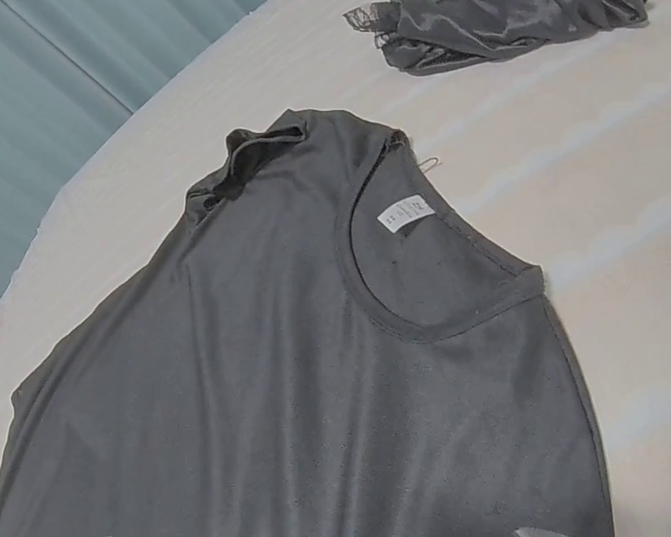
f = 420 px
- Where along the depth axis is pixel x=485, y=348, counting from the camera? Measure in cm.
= 19.0
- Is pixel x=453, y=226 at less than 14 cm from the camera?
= no
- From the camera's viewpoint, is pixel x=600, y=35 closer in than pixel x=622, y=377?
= no
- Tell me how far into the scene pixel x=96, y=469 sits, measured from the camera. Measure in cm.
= 29.8
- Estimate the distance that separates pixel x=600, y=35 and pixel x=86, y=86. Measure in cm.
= 174.9
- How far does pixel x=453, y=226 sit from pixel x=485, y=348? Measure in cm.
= 8.3
